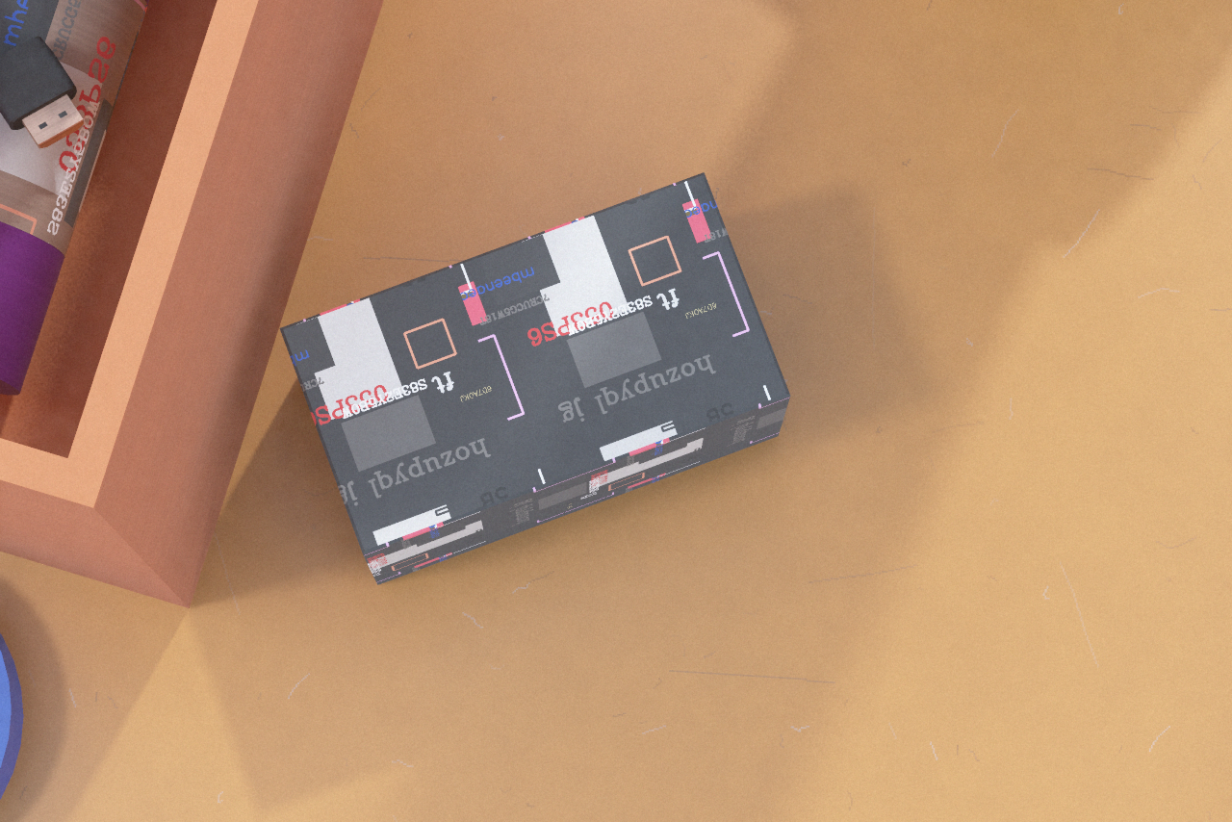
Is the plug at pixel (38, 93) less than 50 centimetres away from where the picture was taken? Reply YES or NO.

NO.

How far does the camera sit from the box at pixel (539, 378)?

~107.3 centimetres.

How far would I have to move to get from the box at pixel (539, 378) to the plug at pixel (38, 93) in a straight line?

~15.6 centimetres.

